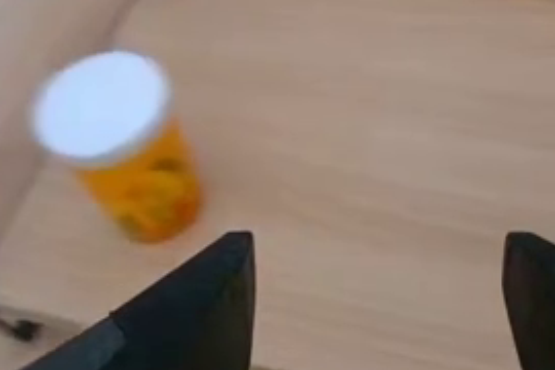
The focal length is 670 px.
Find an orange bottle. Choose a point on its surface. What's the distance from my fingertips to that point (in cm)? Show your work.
Where the fingertips would meet: at (377, 268), depth ≈ 11.0 cm
Orange bottle: at (101, 116), depth ≈ 21.9 cm
Forward = object depth − fingertip depth = 21.9 − 11.0 = 10.9 cm
Right of the fingertips ≈ -8.0 cm
Down from the fingertips ≈ -3.1 cm
Distance = √(forward² + right² + down²) = √(10.9² + (-8.0)² + (-3.1)²) = 13.9 cm
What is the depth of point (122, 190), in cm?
23.4
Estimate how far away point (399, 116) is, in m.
0.29
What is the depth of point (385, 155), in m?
0.28
